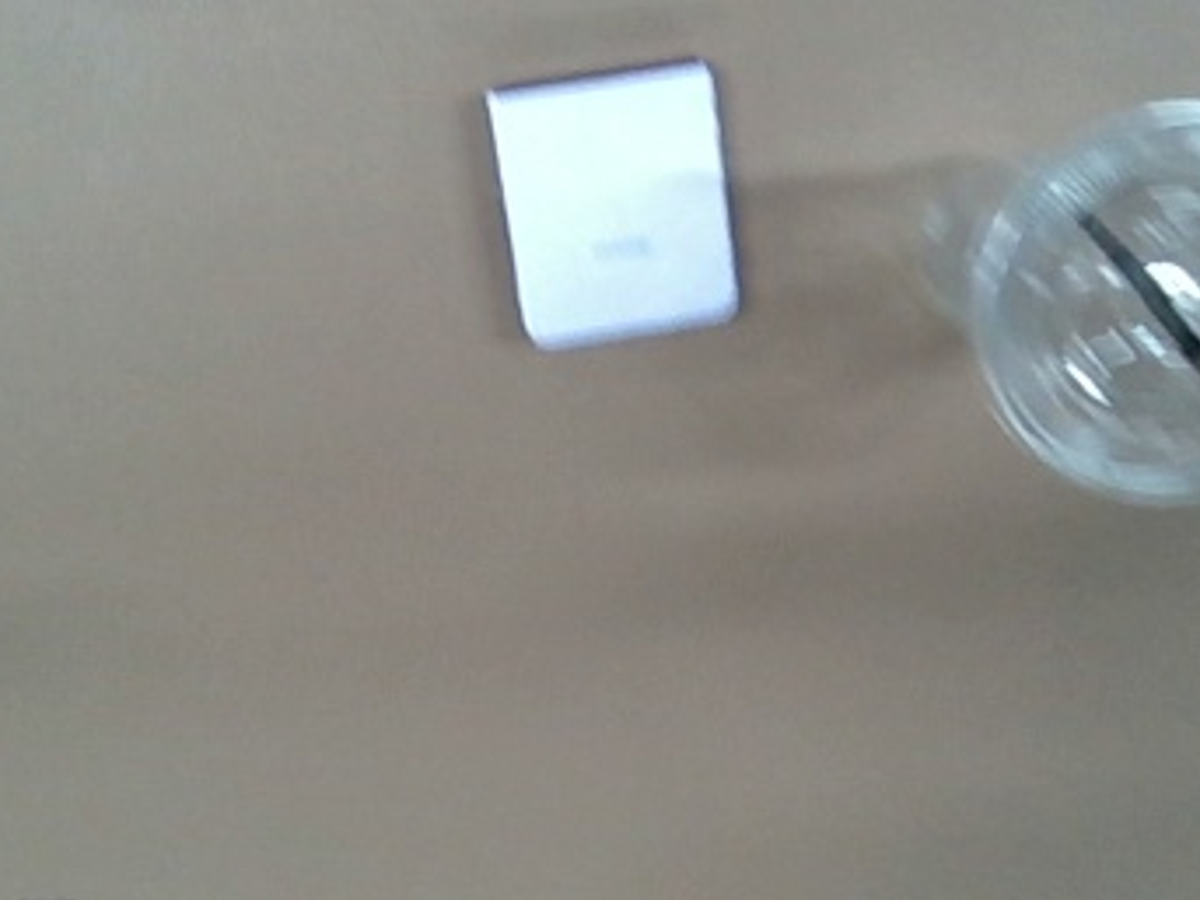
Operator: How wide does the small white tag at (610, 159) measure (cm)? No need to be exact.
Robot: 8 centimeters
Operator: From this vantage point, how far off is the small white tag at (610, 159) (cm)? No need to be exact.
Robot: 46 centimeters
